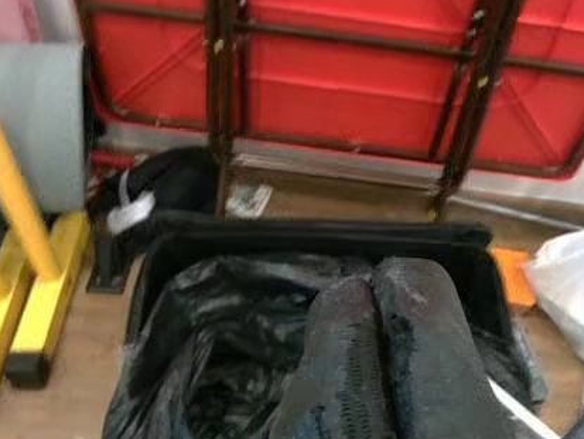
Point (477, 65) and point (289, 94): which is further from the camera?
[a] point (477, 65) [b] point (289, 94)

[b]

If I drew a straight line from point (280, 78) to point (443, 361), how long would it be?
[a] 34.4 inches [b] 22.7 inches

[a]

Check which of point (28, 210) and point (324, 285) is farther from the camera.
[a] point (324, 285) [b] point (28, 210)

[b]

Distance, point (477, 65) to point (187, 210)?
[a] 22.2 inches [b] 6.3 inches [c] 3.4 inches [d] 11.8 inches

[a]

How far back from point (443, 361) is point (187, 210) along the optical axis?
[a] 21.0 inches [b] 39.0 inches

[b]

How far back from the lens is point (280, 78)?
[a] 193.4 inches [b] 110.1 inches [c] 35.7 inches [d] 62.7 inches

[c]

